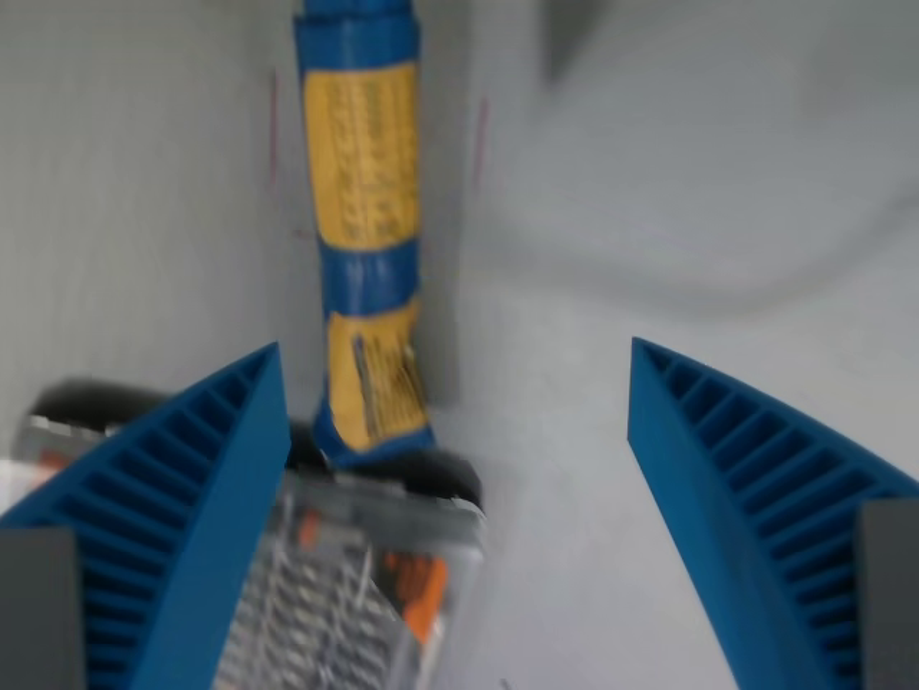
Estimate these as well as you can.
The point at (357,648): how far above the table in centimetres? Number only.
2.4

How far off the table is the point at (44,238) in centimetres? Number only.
0.0

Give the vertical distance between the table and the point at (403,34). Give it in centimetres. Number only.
3.2

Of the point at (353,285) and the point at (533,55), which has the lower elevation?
point at (533,55)

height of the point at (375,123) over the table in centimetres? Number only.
3.6

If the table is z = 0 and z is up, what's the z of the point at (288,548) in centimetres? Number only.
2.1

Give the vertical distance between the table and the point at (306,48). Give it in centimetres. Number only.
2.8

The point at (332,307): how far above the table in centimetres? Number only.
2.9

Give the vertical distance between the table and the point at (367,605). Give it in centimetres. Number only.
2.4

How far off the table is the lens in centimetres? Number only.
28.2

